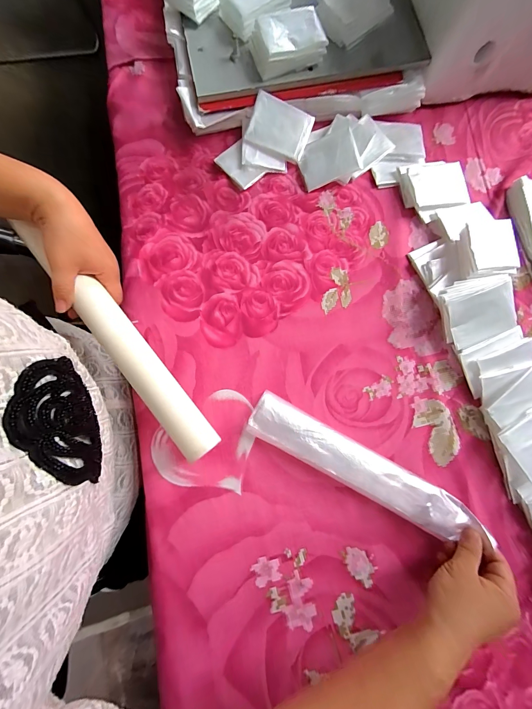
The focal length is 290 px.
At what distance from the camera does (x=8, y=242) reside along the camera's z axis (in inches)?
15.32

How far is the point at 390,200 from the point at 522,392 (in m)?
0.314

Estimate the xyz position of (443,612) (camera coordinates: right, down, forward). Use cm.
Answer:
(15.8, 23.1, 25.6)

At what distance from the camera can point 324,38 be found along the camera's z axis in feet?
1.269

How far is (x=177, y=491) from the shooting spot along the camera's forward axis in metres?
0.335

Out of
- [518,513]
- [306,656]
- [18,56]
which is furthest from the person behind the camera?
[18,56]

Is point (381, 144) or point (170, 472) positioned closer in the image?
point (170, 472)

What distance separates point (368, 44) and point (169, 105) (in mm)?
304

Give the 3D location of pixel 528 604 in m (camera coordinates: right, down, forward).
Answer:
(0.295, 0.281, 0.321)

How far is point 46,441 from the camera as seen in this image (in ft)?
0.686

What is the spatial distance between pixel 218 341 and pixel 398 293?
0.253 metres

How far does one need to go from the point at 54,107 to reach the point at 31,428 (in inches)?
70.12

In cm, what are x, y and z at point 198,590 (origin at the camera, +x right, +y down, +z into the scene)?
(-7.4, 25.9, 31.4)

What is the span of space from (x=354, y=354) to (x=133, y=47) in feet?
1.985

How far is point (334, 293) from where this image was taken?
0.393m

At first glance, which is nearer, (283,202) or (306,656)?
(306,656)

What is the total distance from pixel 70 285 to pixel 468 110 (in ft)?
2.098

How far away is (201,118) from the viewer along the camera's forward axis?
407mm

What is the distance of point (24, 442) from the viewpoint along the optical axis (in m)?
0.196

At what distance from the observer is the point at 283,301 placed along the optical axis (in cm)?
38.7

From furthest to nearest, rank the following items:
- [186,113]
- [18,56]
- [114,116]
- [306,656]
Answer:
1. [18,56]
2. [114,116]
3. [186,113]
4. [306,656]

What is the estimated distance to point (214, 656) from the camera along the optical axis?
0.303 metres

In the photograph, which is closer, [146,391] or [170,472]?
[146,391]
